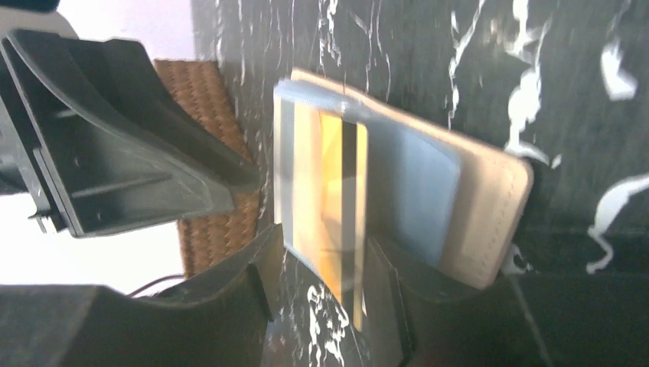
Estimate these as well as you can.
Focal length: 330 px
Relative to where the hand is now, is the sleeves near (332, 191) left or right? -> Right.
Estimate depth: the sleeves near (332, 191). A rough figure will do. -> Roughly 14 centimeters.
